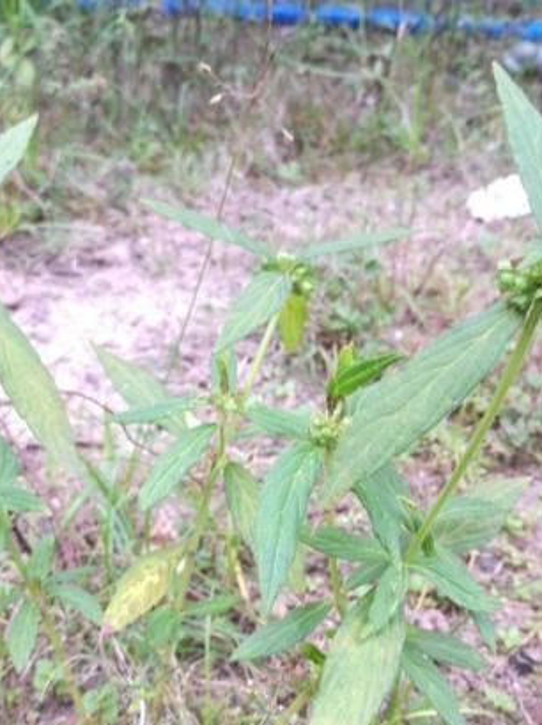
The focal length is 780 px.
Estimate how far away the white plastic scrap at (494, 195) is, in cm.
61.8
